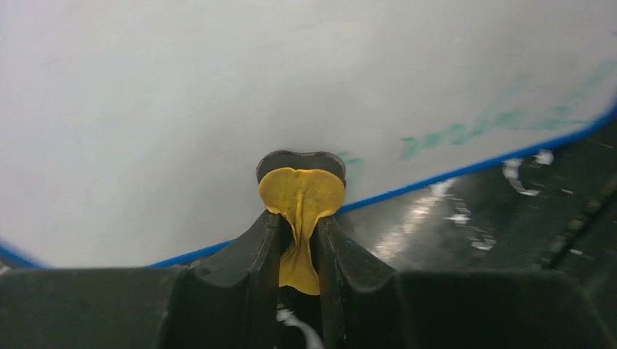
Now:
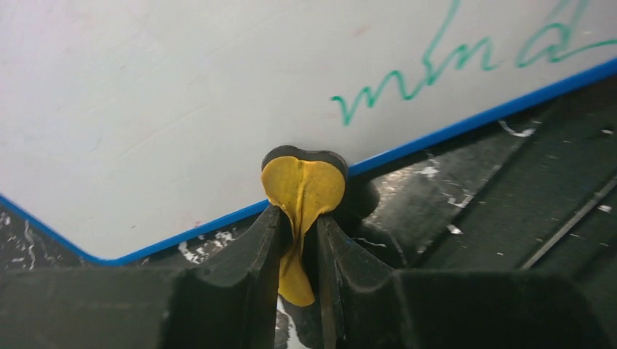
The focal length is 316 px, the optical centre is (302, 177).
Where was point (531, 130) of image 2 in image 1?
[536, 191]
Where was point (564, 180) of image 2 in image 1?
[554, 230]
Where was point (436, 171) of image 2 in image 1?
[466, 219]
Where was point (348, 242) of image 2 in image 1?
on the gripper
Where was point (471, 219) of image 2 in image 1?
[491, 259]
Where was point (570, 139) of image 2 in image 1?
[559, 200]
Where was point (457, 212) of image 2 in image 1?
[482, 253]
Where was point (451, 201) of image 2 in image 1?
[478, 244]
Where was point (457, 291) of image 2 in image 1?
on the gripper
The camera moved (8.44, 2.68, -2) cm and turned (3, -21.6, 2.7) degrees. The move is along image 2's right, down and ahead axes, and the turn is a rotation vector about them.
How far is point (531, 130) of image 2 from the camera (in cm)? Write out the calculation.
Same point in image 1: (536, 191)
Lens distortion: small
Corrected for the turn = (536, 191) rotated by (-3, 21.6, -2.7) degrees = (813, 199)
Shift in x = 813 - 531 = 282 px
Pixels from centre = 813 - 302 = 511 px
Depth = (focal length · move right - pixels from centre · move ahead) / shift = (316 · 8.44 - 511 · (-2)) / 282 = (2667.04 - (-1022)) / 282 = 3689.04 / 282 = 13.1 cm
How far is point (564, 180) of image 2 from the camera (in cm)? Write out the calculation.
Same point in image 1: (554, 230)
Lens distortion: small
Corrected for the turn = (554, 230) rotated by (-3, 21.6, -2.7) degrees = (865, 260)
Shift in x = 865 - 564 = 301 px
Pixels from centre = 865 - 302 = 563 px
Depth = (focal length · move right - pixels from centre · move ahead) / shift = (316 · 8.44 - 563 · (-2)) / 301 = (2667.04 - (-1126)) / 301 = 3793.04 / 301 = 12.6 cm
